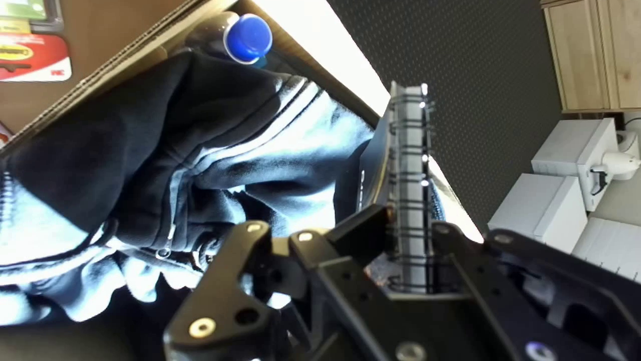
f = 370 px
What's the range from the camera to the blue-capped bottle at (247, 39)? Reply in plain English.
Roughly 28 cm from the viewpoint.
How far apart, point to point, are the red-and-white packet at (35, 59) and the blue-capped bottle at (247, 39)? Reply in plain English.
Looks like 27 cm.
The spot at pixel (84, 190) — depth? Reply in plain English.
It's about 22 cm away.
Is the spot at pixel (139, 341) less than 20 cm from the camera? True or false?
False
